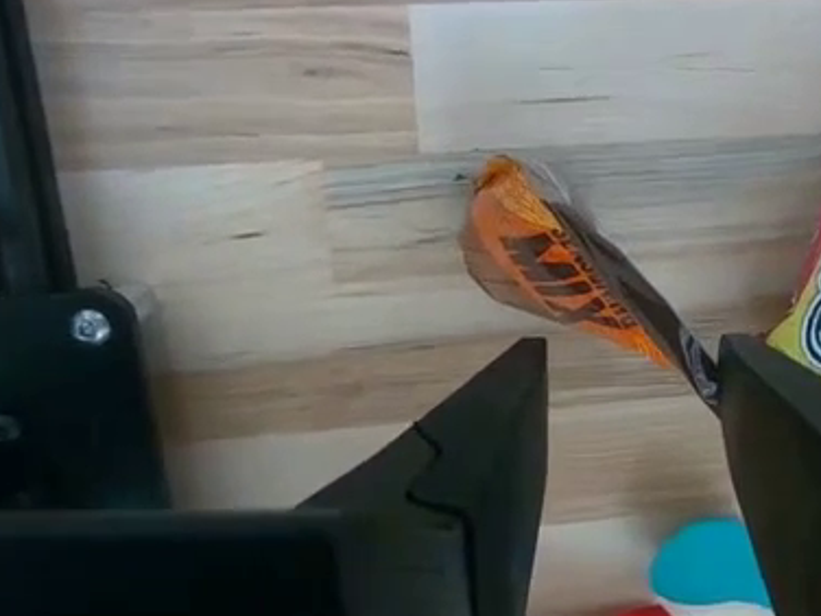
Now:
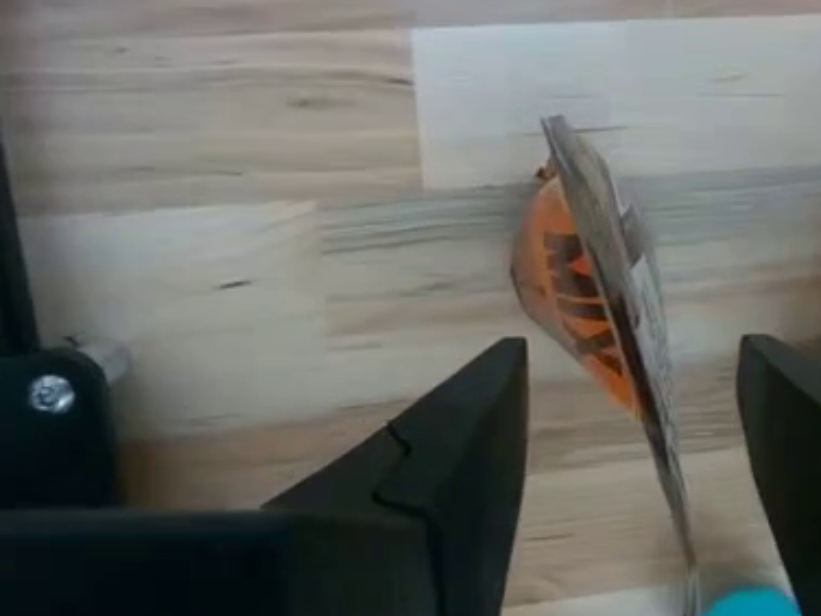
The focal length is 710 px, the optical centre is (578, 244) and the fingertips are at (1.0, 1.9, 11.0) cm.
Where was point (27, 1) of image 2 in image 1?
out of view
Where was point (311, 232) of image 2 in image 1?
[317, 189]
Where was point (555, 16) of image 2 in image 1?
out of view
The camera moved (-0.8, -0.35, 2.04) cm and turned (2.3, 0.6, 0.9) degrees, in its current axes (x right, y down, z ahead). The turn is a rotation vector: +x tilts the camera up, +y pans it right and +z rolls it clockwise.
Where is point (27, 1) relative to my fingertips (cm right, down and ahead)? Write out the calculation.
In image 1: out of view, so can't triangulate
Depth ≈ 17.4 cm
Right of the camera ≈ -13.7 cm
Down from the camera ≈ -6.1 cm
Offset = (right, down, depth) - fingertips = (-13.7, -6.1, 17.4) - (1.0, 1.9, 11.0) = (-14.7, -8.0, 6.4) cm
Between the fingers? no
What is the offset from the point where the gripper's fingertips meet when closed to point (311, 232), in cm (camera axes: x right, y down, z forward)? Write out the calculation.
In image 1: (317, 189)
Lens distortion: small
Without the rotation = (317, 189) rotated by (-2.3, -0.6, -0.9) degrees = (308, 222)
Parallax in y = 222 - 232 = -10 px
Pixels from centre = 222 - 244 = -22 px
Depth = (focal length × move down - pixels from centre × move ahead) / parallax = (710 × (-0.35) - (-22) × 2.04) / (-10) = (-248.5 - (-44.88)) / (-10) = -203.62 / (-10) = 20.4 cm
Right of the camera = (x - centre x) × depth / focal length = (311 - 578) × 20.4 / 710 = -7.7 cm
Down from the camera = (y - centre y) × depth / focal length = (232 - 244) × 20.4 / 710 = -0.3 cm
Offset = (right, down, depth) - fingertips = (-7.7, -0.3, 20.4) - (1.0, 1.9, 11.0) = (-8.7, -2.2, 9.4) cm
Between the fingers? no
